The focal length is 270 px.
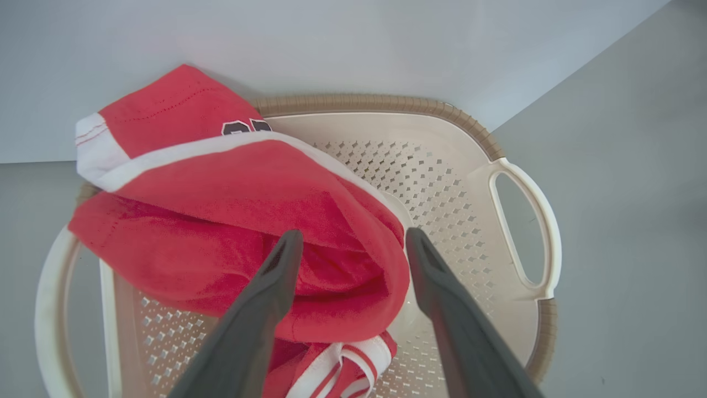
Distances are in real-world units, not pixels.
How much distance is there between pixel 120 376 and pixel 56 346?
0.041 meters

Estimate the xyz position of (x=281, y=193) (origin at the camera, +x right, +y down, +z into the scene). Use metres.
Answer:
(-0.036, -0.009, 0.137)

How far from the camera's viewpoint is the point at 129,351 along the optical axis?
0.147 metres

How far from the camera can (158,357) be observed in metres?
0.167

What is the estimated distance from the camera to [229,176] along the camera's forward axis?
133mm

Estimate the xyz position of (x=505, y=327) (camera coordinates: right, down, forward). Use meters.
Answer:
(0.124, 0.095, 0.216)

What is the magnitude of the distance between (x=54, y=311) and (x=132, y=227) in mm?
46

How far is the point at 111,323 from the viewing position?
137mm

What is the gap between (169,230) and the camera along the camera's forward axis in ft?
0.419

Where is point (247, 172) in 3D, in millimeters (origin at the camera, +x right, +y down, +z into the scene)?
(-52, -19, 135)

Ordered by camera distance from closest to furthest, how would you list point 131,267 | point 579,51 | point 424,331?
point 131,267
point 579,51
point 424,331

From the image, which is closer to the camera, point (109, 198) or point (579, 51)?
point (109, 198)

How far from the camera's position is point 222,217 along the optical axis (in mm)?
130

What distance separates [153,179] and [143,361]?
0.370ft

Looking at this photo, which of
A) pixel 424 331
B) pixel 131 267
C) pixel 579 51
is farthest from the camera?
pixel 424 331

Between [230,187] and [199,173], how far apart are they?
0.63 inches

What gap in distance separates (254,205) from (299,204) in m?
0.022

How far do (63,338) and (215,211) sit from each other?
84mm

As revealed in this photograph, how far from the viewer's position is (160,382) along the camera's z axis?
163 mm

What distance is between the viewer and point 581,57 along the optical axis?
18.2 centimetres

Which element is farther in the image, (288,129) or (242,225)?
(288,129)

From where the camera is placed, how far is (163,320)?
0.175 m
